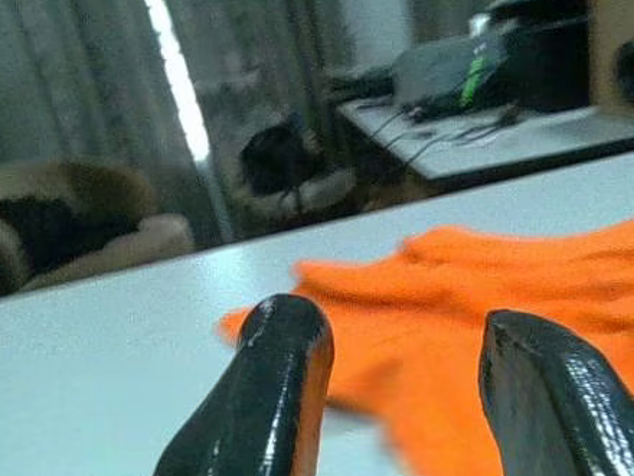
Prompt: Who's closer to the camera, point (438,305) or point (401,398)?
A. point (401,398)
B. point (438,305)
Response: A

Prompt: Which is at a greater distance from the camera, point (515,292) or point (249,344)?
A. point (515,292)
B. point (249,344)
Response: A

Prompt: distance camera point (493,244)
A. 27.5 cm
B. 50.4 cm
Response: B

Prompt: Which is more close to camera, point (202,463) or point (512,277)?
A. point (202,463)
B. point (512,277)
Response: A

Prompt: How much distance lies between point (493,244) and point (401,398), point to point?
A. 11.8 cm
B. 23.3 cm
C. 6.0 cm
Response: B

